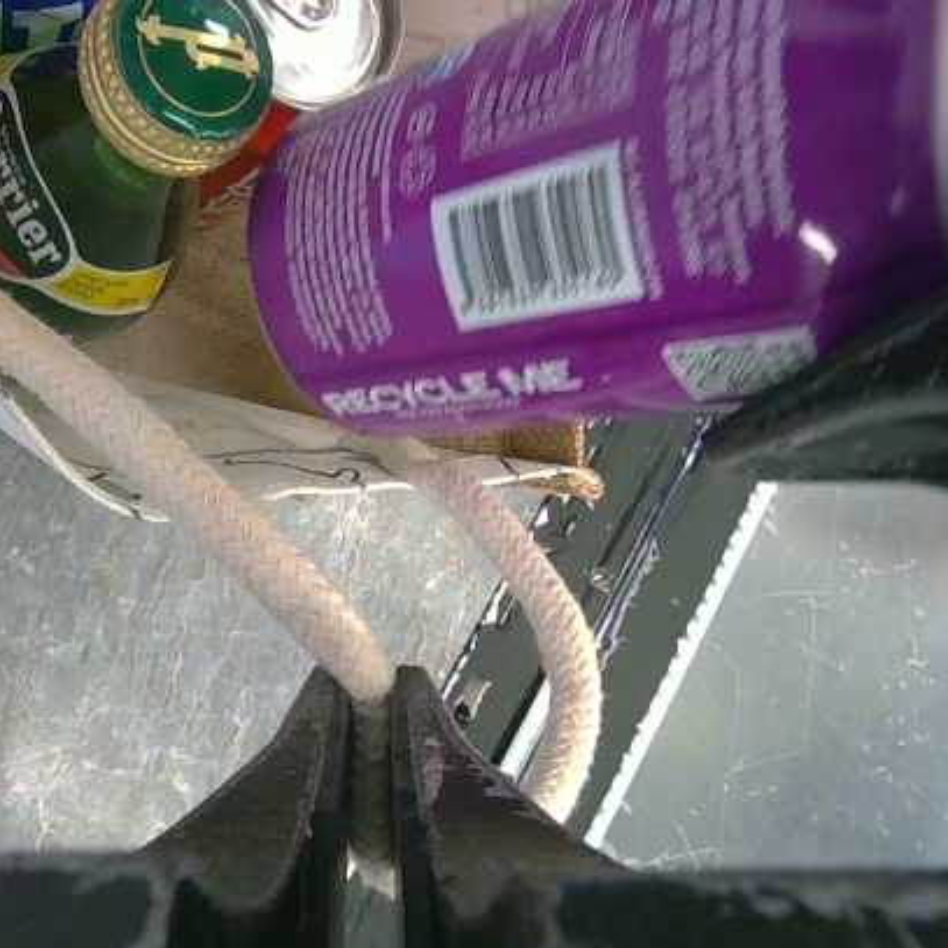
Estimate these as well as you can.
### How distant is the green Perrier bottle from the gripper fingertips in centimeters?
The fingertips are 10.7 cm from the green Perrier bottle.

### 1 cm forward along the gripper axis — would that still leave it short of the purple can at (627, 208)?
yes

### hmm, the purple can at (627, 208)... left of my hand or right?
From what I can see, right.

